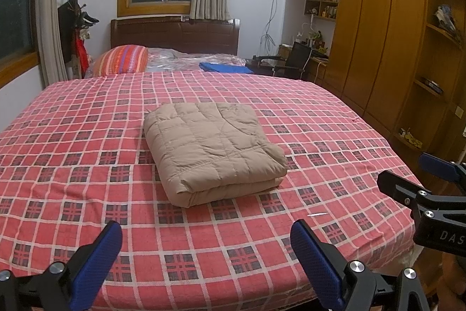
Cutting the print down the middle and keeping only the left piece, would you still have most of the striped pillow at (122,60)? Yes
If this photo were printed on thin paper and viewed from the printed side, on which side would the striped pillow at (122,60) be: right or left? Left
